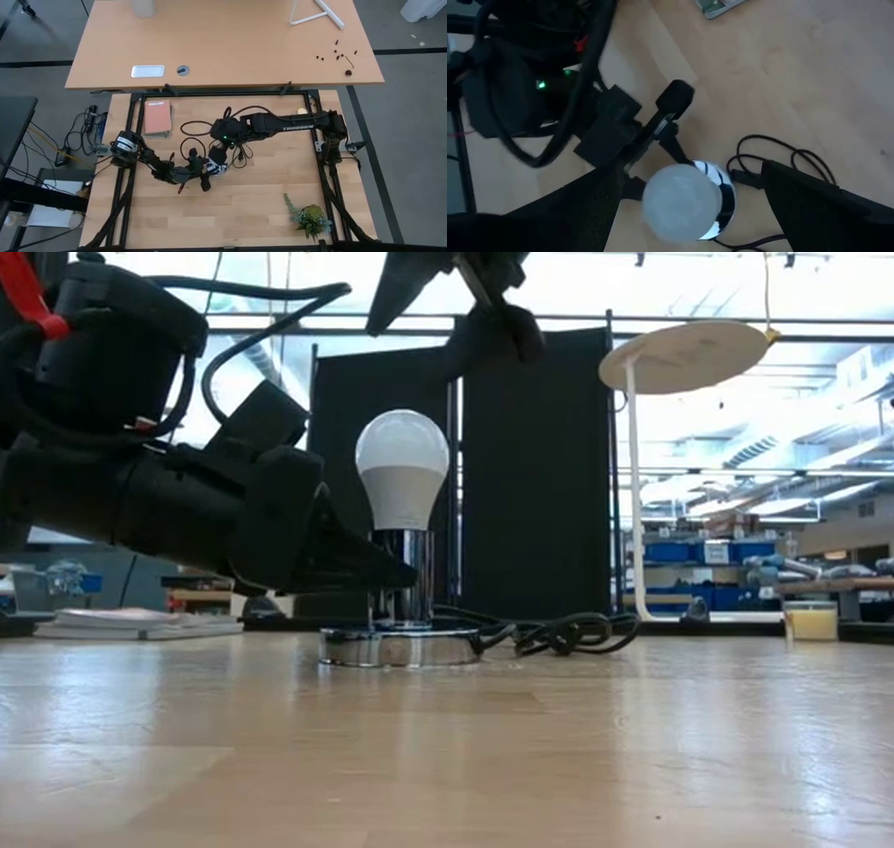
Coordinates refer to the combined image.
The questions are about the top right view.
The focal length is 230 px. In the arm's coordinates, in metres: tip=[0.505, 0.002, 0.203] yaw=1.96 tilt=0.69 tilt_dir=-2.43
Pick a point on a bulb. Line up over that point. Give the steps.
Bulb: pixel (681, 200)
Where the gripper would land: (719, 184)
Gap right in the image ≈ -0.021 m
Gap up in the image ≈ -0.016 m
Image right, in the arm's axes = (cos(yaw), sin(yaw)) = (cos(1.96), sin(1.96)) = (-0.379, 0.925)
Image up, in the arm's axes = (-sin(yaw), cos(yaw)) = (-0.925, -0.379)
Move = gap right × image right + gap up × image up = -0.021 × (-0.379, 0.925) + (-0.016) × (-0.925, -0.379) = (0.023, -0.013) m
New position = tip + move = (0.505, 0.002) + (0.023, -0.013) = (0.528, -0.011) m
Length of the move = √(0.023² + (-0.013)²) = 0.026 m
Lined up before the move (within 0.02 m)? 0.026 ≥ 0.02, so no
